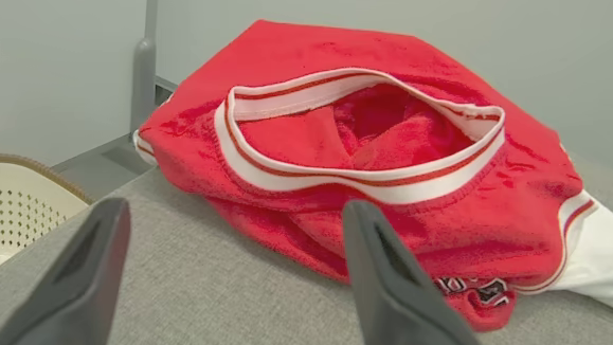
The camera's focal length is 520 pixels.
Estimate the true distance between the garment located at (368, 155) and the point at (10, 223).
Around 54.9 cm
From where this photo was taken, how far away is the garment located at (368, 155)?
Around 27.6 cm
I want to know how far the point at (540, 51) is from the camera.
Around 77.4 cm
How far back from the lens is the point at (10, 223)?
Around 62.4 cm
